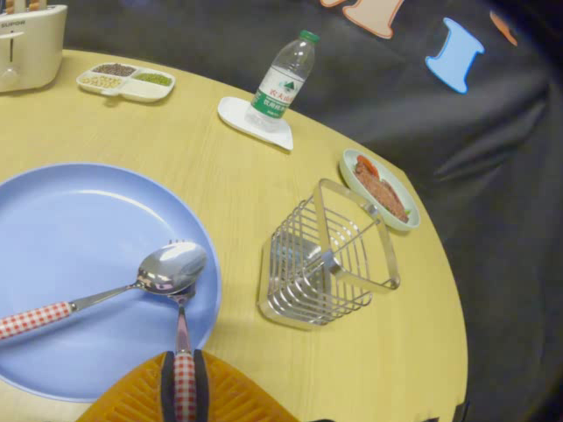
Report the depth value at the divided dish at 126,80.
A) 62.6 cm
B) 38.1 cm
B
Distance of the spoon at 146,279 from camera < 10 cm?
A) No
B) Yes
A
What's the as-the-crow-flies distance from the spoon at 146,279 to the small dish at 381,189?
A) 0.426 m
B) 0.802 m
A
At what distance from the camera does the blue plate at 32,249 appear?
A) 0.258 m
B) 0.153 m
B
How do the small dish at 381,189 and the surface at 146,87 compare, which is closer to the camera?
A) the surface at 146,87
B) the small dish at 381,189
A
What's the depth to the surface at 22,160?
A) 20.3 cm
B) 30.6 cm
A
